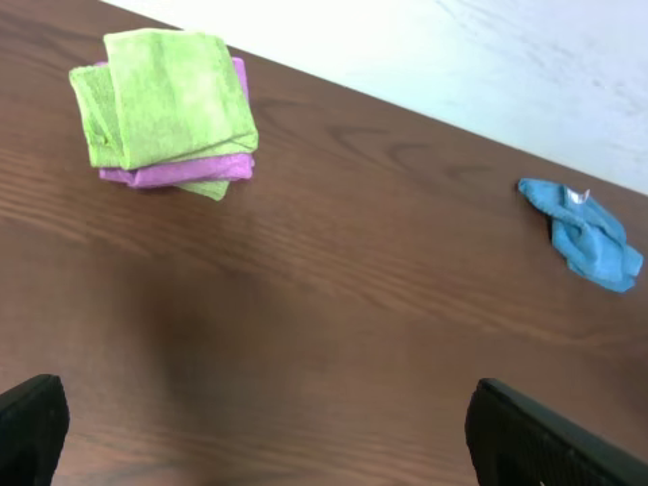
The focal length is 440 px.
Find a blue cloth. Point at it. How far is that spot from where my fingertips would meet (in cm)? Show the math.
Where the fingertips would meet: at (257, 399), depth ≈ 9.5 cm
Blue cloth: at (605, 261), depth ≈ 63.2 cm
Ahead = object depth - fingertip depth = 63.2 - 9.5 = 53.7 cm
Right of the fingertips ≈ 50.1 cm
Down from the fingertips ≈ -0.8 cm
Total distance = √(ahead² + right² + down²) = √(53.7² + 50.1² + (-0.8)²) = 73.4 cm
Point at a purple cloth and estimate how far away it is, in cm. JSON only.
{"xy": [224, 168], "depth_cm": 44.4}
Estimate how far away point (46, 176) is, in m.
0.444
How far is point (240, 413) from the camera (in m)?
0.404
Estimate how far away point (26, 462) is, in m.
0.082
